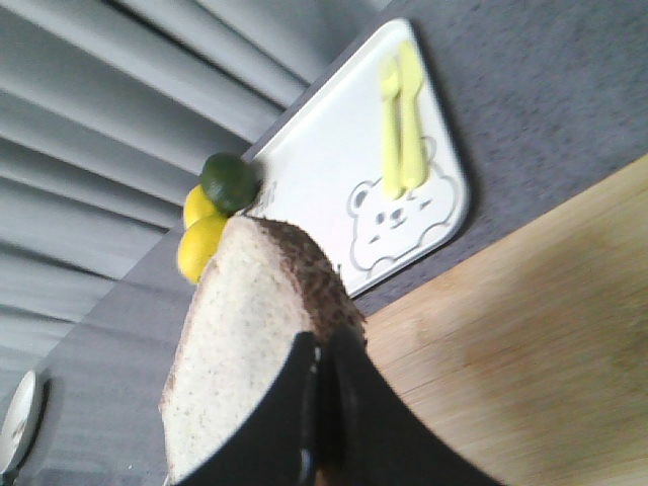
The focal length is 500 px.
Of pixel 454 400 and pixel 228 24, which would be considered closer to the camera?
pixel 454 400

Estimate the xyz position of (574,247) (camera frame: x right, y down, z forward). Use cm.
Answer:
(13.4, 0.8, 26.6)

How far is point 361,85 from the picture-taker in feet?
1.687

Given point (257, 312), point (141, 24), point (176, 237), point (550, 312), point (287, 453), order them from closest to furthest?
point (287, 453) → point (257, 312) → point (550, 312) → point (141, 24) → point (176, 237)

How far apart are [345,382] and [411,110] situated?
37.3 centimetres

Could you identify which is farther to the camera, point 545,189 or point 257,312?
point 545,189

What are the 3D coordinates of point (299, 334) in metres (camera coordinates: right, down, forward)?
(-0.005, 0.023, 0.111)

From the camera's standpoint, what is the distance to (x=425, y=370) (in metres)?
0.314

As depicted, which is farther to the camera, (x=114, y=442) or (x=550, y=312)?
(x=114, y=442)

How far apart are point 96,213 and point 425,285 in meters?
0.644

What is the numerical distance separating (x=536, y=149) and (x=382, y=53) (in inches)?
9.01

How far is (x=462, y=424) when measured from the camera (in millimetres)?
283

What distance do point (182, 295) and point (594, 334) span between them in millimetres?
559

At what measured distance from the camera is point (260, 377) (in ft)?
0.477

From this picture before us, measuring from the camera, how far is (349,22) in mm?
602

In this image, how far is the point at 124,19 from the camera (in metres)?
0.541

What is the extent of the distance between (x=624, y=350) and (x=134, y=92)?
62.3 cm

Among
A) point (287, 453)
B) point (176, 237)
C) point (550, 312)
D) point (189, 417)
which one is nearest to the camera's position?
point (287, 453)

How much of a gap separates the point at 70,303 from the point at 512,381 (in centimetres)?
96.2

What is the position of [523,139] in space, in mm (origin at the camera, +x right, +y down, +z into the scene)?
(137, -62, 337)

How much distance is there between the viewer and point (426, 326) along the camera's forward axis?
325mm

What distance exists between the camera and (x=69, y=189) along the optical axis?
0.750 m

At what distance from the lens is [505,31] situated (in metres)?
0.387
